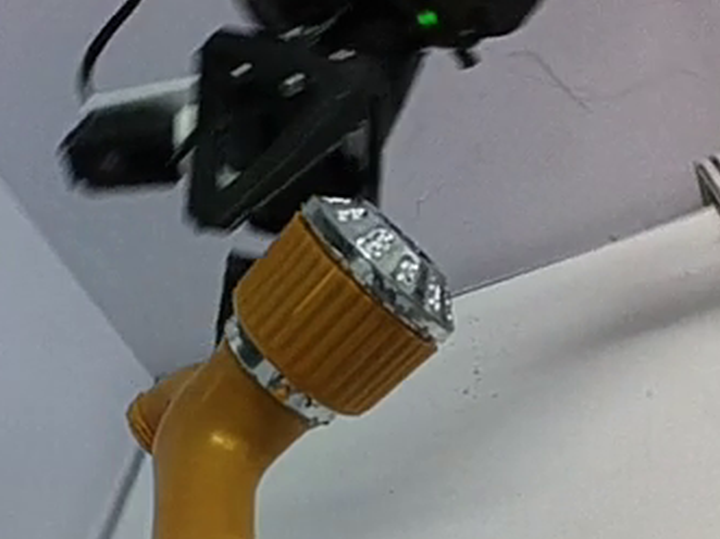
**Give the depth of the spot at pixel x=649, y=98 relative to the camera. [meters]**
Around 0.724 meters.

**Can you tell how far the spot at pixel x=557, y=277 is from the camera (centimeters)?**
Around 78.3 centimeters.

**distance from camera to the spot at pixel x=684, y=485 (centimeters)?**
Around 50.8 centimeters.

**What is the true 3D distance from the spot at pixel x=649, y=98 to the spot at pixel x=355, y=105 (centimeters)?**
Around 56.5 centimeters.

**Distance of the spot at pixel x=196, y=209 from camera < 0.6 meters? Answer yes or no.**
Yes.

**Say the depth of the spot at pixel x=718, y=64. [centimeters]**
Around 69.4 centimeters.

